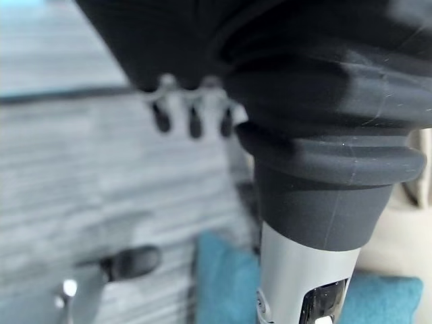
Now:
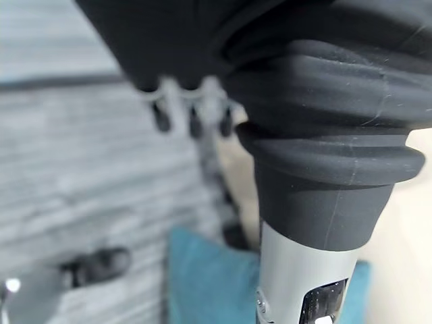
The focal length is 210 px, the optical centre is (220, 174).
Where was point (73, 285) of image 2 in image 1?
[108, 280]
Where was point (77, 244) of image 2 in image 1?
[114, 240]
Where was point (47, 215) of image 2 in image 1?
[89, 211]
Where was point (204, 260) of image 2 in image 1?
[234, 265]
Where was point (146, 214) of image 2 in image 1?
[177, 216]
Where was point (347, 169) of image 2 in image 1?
on the gripper
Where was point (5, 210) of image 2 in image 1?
[52, 204]
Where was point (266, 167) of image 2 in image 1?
on the gripper
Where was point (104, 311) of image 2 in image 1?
[135, 308]
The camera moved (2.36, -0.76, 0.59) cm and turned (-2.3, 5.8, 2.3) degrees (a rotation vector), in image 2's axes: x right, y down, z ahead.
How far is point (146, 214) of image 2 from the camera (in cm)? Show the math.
Match in image 1: (177, 216)
Lens distortion: small
Corrected for the turn = (177, 216) rotated by (2.3, -5.8, -2.3) degrees = (156, 210)
Disparity in x = 156 - 146 = 10 px
Pixels from centre = 156 - 220 = -64 px
Depth = (focal length · move right - pixels from centre · move ahead) / disparity = (210 · 2.36 - (-64) · 0.59) / 10 = (495.6 - (-37.76)) / 10 = 533.36 / 10 = 53.3 cm
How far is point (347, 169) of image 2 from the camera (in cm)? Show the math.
Match in image 1: it moves with the camera, so can't triangulate
Depth by eye ≈ 6.8 cm
